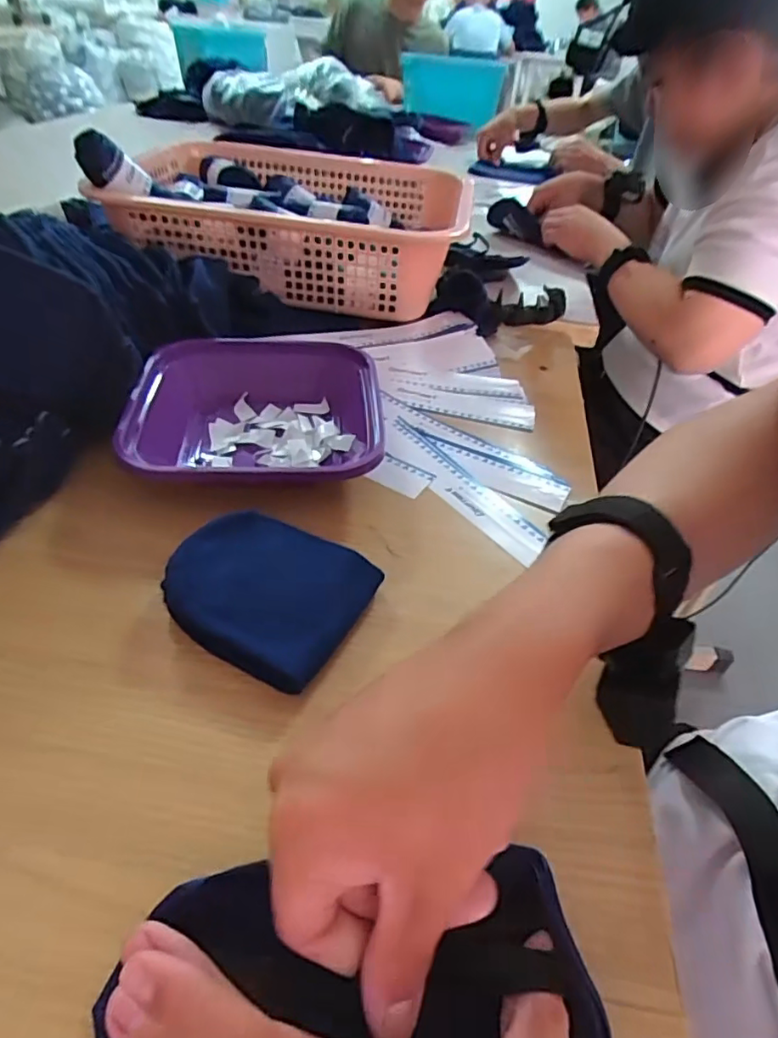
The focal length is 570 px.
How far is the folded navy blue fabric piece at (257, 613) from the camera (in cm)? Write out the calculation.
Opposite edges: (177, 547), (345, 640)
Actual size ≈ 11.2 cm
Apparent size = √((345 - 177)² + (640 - 547)²) = 192 px
Distance from the camera = focal length × actual size / apparent size = 570 × 11.2 / 192 = 33.2 cm
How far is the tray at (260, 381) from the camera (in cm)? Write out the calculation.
Opposite edges: (113, 433), (384, 433)
Actual size ≈ 21.3 cm
Apparent size = 384 - 113 = 271 px
Distance from the camera = focal length × actual size / apparent size = 570 × 21.3 / 271 = 44.8 cm
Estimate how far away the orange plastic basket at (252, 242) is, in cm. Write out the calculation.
Opposite edges: (82, 181), (466, 235)
Actual size ≈ 46.2 cm
Apparent size = √((466 - 82)² + (235 - 181)²) = 388 px
Distance from the camera = focal length × actual size / apparent size = 570 × 46.2 / 388 = 67.9 cm
